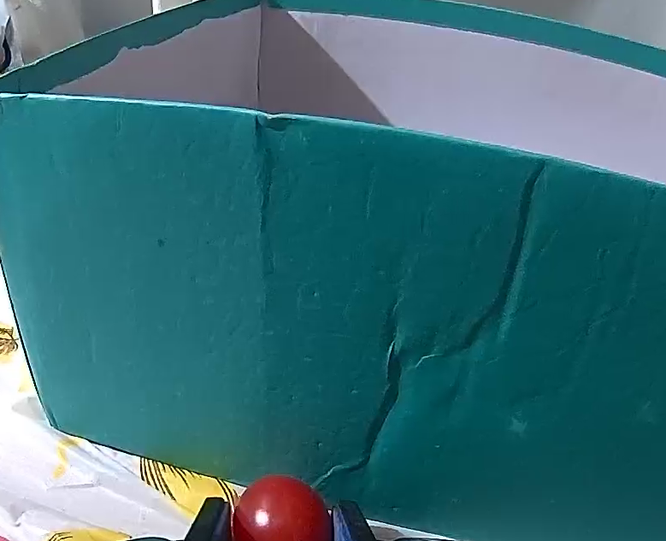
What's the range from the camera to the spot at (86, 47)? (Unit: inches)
Maybe 6.9 in.
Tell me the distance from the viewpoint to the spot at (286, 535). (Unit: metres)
Looks like 0.130 m.
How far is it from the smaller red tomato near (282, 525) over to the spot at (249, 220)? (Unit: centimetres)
Somewhere around 6.6 cm.
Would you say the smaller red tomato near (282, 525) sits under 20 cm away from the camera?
yes
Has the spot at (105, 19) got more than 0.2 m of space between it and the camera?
yes
